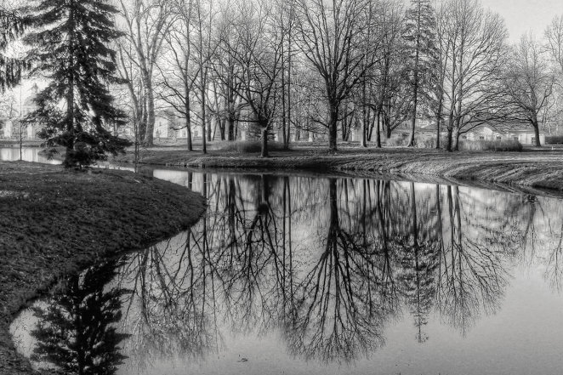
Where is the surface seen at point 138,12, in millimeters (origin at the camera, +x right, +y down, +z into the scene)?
(-11514, -14377, 48588)

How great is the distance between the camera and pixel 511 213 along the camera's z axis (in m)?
22.3

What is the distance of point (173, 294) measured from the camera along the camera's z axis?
12178 millimetres

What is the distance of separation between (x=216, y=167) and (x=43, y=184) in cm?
2737

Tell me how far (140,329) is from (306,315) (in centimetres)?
297

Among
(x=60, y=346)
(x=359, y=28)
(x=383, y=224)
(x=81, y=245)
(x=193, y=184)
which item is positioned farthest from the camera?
(x=359, y=28)

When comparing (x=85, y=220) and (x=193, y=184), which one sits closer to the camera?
(x=85, y=220)

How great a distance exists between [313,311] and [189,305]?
8.01 ft

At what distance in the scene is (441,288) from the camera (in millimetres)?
12151

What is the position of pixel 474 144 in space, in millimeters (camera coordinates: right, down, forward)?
(18227, -4125, 52159)

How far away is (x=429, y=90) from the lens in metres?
51.7

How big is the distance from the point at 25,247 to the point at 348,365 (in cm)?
810

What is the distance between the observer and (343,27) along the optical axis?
46.6m

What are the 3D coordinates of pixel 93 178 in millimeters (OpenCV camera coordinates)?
(-6904, -365, 22475)

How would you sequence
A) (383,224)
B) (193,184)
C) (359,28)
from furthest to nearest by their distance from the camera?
1. (359,28)
2. (193,184)
3. (383,224)

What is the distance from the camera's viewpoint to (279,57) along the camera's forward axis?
2015 inches

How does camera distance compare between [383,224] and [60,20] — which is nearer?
[383,224]

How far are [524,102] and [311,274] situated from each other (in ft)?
171

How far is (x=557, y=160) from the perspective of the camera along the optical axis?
37.4 meters

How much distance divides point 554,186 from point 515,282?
19.7 meters

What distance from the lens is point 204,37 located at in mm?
52863

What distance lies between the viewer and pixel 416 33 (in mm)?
52054

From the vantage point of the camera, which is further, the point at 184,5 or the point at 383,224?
the point at 184,5
